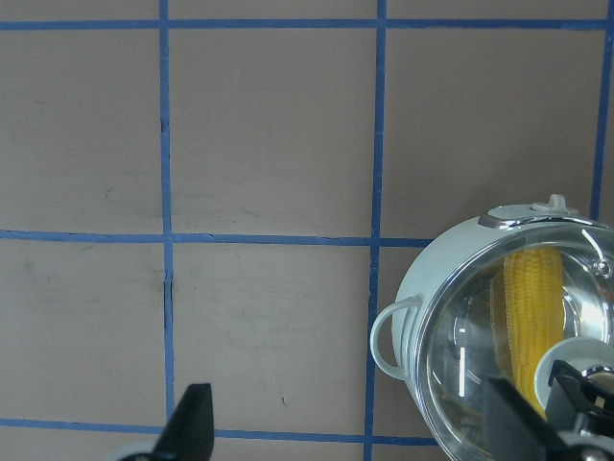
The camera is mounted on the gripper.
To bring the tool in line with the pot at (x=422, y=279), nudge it right.
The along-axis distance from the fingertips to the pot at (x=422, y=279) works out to 24.9 centimeters.
